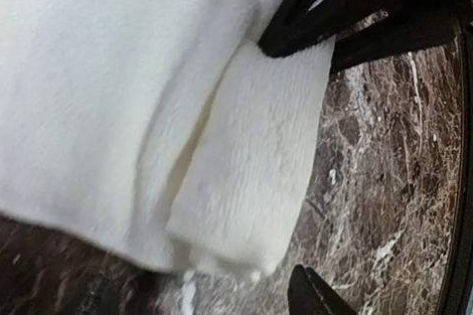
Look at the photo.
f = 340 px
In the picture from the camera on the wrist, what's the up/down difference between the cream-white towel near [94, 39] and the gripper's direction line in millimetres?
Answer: The cream-white towel near [94, 39] is 59mm up.
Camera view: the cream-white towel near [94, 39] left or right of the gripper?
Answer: Left.
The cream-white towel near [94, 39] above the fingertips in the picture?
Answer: Yes.
